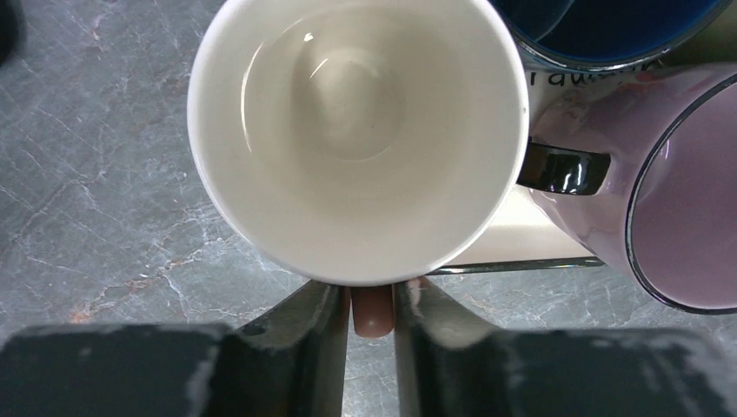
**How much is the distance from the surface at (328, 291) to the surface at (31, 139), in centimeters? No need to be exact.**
approximately 19 cm

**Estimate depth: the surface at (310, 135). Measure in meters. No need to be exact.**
approximately 0.16 m

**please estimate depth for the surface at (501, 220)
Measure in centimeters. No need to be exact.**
approximately 21 cm

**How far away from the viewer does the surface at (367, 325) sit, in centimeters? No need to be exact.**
approximately 12 cm

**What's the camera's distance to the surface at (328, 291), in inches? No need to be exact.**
approximately 4 in

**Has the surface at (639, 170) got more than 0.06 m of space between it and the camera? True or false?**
true

